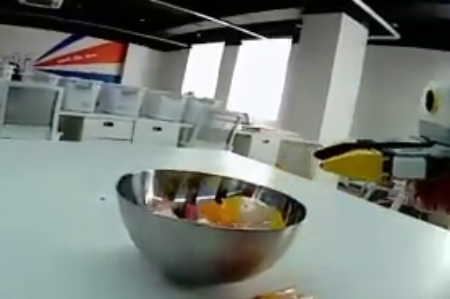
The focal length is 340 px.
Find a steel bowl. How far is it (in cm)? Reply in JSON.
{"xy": [199, 256], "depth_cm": 27.2}
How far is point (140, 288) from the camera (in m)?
0.300
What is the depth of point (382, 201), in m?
2.681
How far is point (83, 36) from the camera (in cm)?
587.7
